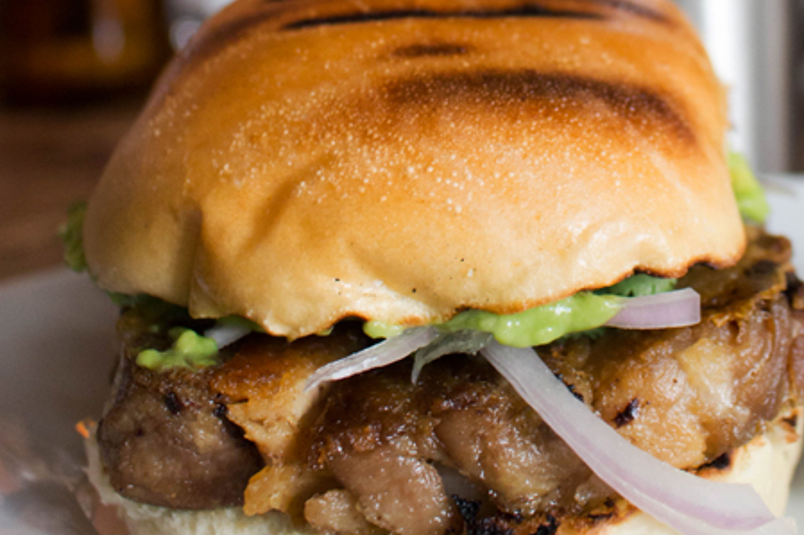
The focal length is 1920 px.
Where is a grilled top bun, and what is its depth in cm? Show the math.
Position in the image: (418, 145)
Edge pixels: (95, 194), (724, 102)
Apparent span = sqrt((724 - 95)^2 + (194 - 102)^2) = 636 px
True span: about 9.9 cm
Distance = focal length * true span / apparent span = 1920 * 9.9 / 636 = 29.9 cm
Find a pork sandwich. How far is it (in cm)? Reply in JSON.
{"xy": [450, 303], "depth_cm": 28.5}
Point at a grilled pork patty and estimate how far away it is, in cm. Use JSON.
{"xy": [464, 417], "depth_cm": 29.1}
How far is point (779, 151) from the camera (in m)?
0.475
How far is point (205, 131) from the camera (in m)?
0.304
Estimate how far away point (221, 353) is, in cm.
29.9
